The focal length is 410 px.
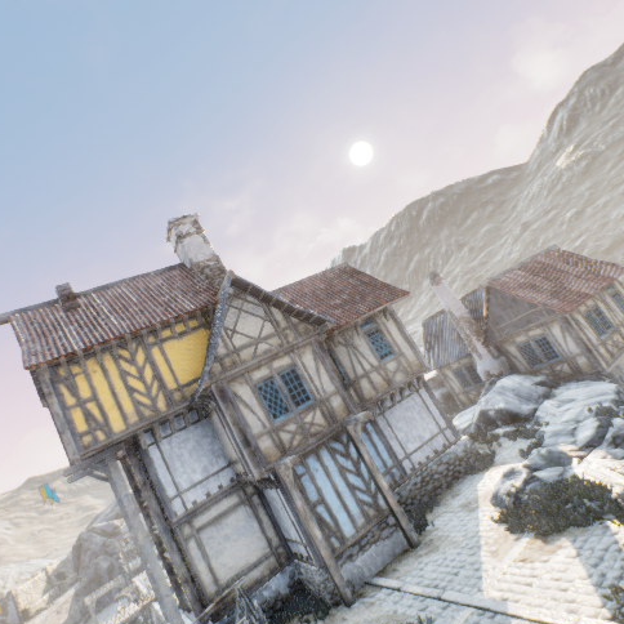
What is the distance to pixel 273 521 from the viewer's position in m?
13.7

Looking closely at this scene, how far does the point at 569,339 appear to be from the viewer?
20538 mm

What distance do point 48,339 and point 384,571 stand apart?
492 inches

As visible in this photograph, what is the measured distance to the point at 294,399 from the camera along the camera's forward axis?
1321 cm

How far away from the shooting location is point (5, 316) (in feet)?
45.0

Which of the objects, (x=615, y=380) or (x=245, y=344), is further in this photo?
(x=615, y=380)

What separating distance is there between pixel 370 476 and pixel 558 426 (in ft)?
23.1

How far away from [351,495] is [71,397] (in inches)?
358

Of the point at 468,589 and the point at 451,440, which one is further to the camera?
the point at 451,440

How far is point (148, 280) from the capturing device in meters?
16.5

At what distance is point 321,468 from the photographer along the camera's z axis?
12876mm

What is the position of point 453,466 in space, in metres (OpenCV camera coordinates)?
(5.25, 5.86, 16.28)

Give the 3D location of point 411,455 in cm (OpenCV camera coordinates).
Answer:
(367, 543, 1601)

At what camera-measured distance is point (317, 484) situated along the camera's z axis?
1264cm

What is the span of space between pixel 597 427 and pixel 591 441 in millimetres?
793

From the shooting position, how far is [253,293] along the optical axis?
13.9 meters

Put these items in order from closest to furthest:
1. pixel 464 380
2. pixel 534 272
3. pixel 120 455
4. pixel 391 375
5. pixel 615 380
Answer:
pixel 120 455 → pixel 391 375 → pixel 615 380 → pixel 534 272 → pixel 464 380

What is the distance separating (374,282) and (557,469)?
31.2 ft

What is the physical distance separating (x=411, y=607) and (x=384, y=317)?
10034mm

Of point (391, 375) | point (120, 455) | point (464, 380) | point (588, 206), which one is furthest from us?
point (588, 206)

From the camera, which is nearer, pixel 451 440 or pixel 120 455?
pixel 120 455

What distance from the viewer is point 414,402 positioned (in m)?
17.0

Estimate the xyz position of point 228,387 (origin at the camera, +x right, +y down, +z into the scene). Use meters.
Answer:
(-2.61, 2.33, 12.49)
